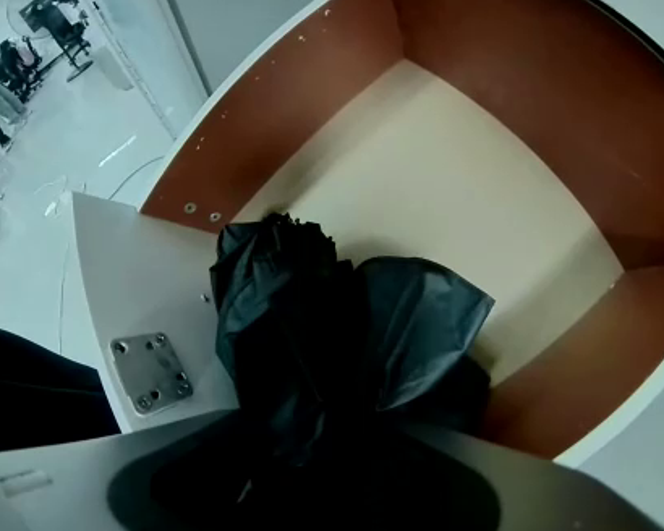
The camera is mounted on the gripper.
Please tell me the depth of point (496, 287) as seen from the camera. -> about 6.6 inches
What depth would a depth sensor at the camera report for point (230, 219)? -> about 10.0 inches
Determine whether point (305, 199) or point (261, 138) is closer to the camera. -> point (261, 138)
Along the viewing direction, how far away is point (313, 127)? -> about 8.9 inches
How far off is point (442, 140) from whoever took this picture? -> about 7.6 inches
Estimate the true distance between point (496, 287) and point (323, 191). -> about 6.5 inches
